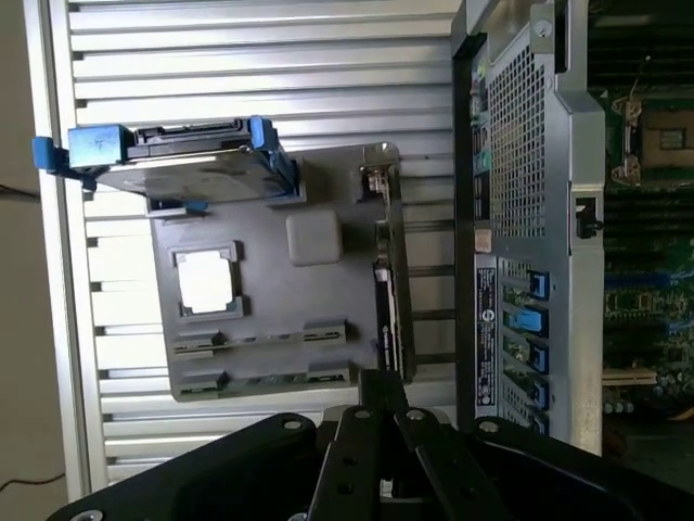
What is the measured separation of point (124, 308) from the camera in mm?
378

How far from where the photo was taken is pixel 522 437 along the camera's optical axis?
0.319 feet

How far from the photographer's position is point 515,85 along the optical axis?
0.267 metres

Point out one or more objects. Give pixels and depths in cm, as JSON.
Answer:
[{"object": "holder", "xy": [270, 293], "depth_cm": 37.0}, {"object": "hard drive", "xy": [172, 162], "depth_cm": 21.9}]

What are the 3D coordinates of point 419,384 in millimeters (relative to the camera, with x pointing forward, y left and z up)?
(384, -66, -107)

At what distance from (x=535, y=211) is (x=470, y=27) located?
0.155 meters

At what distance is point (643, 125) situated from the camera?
350 millimetres

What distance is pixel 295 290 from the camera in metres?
0.370

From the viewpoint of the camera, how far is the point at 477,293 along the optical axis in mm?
361

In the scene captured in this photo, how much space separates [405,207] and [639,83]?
0.712 feet

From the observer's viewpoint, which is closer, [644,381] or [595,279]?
[595,279]

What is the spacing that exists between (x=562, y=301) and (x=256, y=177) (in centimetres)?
19.0

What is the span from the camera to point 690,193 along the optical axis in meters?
0.354

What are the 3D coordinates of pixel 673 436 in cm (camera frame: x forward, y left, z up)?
(33.8, -26.3, -13.7)

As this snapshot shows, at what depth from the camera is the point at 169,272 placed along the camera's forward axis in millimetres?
368

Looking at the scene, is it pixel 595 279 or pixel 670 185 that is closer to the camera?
pixel 595 279

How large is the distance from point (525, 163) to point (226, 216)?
0.239 metres

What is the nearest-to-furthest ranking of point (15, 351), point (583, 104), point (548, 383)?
point (583, 104), point (548, 383), point (15, 351)
